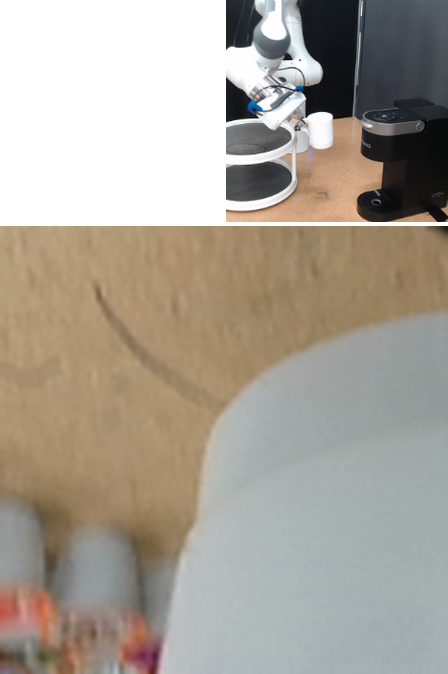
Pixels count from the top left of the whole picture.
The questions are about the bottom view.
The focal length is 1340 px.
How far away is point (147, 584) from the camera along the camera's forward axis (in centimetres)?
68.9

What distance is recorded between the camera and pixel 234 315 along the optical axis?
49.9 centimetres

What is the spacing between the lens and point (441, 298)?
48.5 cm

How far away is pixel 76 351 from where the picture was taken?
523mm

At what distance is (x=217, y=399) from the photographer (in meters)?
0.553

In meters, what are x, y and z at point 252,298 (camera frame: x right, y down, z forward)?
(0.010, -0.055, 0.489)

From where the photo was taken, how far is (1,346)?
52.3 cm

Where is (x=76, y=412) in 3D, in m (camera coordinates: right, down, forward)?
(-0.059, -0.015, 0.565)

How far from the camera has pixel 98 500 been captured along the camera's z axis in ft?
2.099

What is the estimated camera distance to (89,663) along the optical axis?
2.311 ft

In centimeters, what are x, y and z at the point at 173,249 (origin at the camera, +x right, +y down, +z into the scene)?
(-1.7, -6.8, 46.4)

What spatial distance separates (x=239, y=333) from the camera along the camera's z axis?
20.01 inches
